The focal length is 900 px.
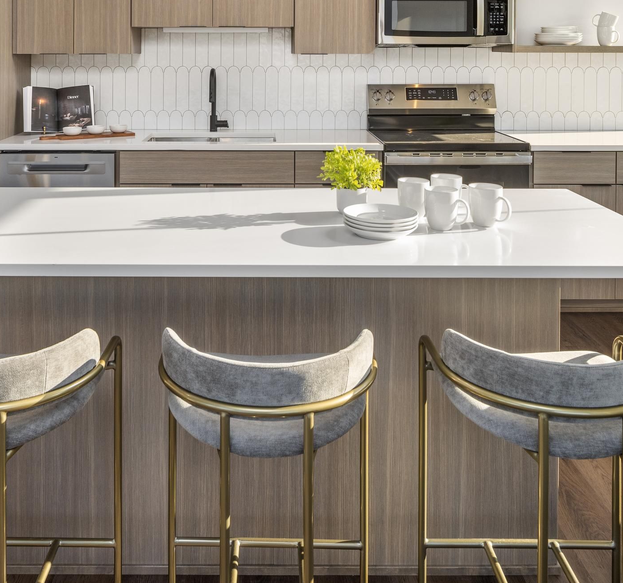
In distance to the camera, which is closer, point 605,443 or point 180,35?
point 605,443

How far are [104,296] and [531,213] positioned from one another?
1.20 m

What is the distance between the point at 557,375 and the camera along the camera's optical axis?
5.52ft

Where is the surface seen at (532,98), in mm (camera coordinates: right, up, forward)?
(1285, 1125, 5264)

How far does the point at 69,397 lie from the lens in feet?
6.10

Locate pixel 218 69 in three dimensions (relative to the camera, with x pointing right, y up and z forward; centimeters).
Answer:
(-54, 128, 512)

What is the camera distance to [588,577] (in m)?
2.37

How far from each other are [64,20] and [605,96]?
3.10m

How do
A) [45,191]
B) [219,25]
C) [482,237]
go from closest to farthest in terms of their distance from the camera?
[482,237], [45,191], [219,25]

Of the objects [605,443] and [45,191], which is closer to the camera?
[605,443]

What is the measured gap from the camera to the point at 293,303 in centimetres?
225

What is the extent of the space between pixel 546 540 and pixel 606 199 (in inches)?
129

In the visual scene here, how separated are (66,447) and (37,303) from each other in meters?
0.38

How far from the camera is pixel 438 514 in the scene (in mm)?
2361

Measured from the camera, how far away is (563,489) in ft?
9.42

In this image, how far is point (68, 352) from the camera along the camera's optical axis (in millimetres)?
1790

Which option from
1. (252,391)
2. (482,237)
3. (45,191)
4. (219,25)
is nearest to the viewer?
(252,391)

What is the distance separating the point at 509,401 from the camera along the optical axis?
1.72m

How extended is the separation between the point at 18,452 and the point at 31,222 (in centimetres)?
59

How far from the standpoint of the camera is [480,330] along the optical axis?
227 cm

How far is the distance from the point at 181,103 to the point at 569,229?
3.31 m

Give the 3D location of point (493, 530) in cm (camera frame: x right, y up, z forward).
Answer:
(46, -61, 237)

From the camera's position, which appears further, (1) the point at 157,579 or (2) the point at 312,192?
(2) the point at 312,192
